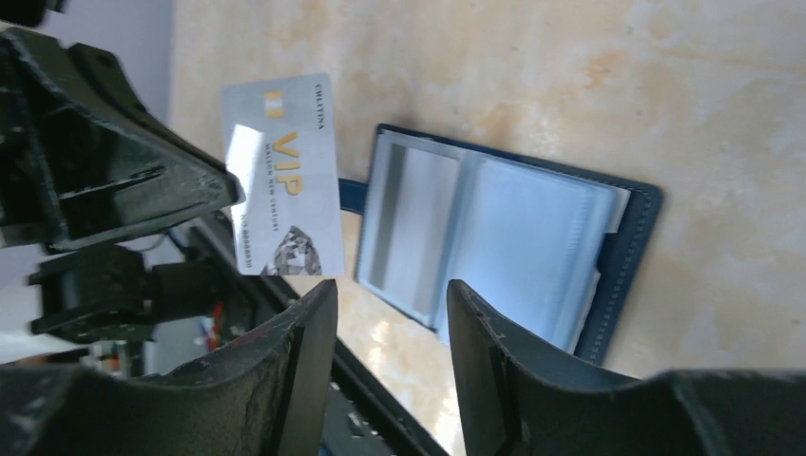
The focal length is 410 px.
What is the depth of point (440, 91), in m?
0.217
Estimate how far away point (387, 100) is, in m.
0.248
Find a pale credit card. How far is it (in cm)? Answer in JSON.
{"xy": [276, 111], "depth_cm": 17.6}
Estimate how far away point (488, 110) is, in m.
0.196
